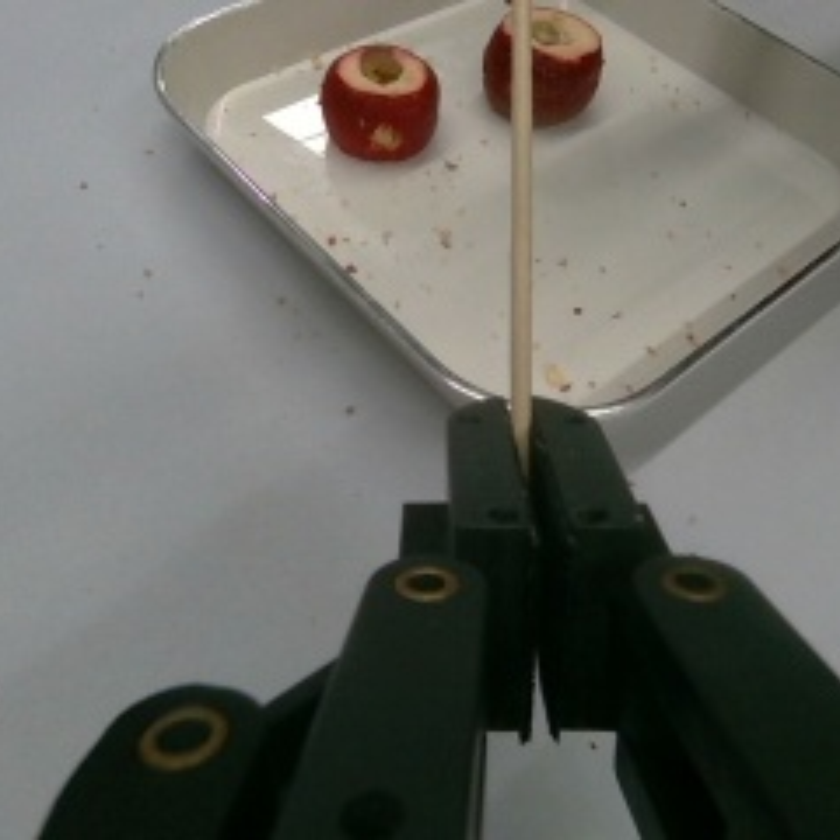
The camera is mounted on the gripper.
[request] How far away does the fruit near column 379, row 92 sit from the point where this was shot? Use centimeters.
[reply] Roughly 18 cm
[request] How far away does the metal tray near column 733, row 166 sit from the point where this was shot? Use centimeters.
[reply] Roughly 20 cm
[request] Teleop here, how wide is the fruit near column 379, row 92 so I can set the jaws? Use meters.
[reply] Roughly 0.03 m
